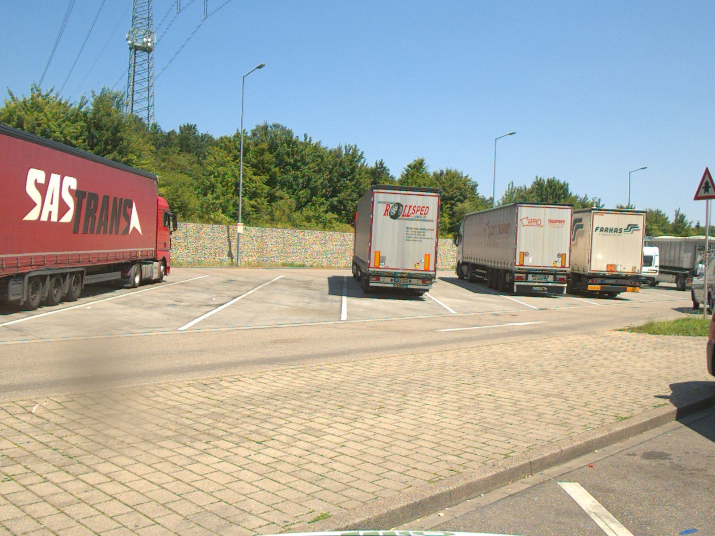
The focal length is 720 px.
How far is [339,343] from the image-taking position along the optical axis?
13.1 m

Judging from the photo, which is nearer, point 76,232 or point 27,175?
point 27,175

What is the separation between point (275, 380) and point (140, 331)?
304 inches

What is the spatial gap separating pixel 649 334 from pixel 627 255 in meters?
19.8

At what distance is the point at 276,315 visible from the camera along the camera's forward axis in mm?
19320

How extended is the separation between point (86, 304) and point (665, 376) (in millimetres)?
15230

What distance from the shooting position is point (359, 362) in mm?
9708

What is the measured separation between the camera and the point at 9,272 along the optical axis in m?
16.1

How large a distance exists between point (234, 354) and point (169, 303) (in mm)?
10176

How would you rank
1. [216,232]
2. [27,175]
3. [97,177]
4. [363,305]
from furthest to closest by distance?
1. [216,232]
2. [363,305]
3. [97,177]
4. [27,175]

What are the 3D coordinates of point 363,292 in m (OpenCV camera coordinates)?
(0.26, 0.97, 29.38)

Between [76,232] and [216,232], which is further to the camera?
[216,232]

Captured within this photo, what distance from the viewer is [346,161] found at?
61511 mm

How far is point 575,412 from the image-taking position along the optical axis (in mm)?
7104

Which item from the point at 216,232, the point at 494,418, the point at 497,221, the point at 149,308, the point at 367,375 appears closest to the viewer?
the point at 494,418

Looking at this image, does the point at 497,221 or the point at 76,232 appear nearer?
the point at 76,232

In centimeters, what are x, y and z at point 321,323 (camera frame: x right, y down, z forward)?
(-87, 131, 1776)

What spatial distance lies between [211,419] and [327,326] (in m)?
10.8

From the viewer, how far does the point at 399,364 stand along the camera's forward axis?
9.65m

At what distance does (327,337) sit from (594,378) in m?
6.41

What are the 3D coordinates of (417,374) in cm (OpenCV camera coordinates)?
(75, 126, 895)

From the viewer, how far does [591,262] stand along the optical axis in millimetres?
32808

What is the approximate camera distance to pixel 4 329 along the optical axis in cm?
1421
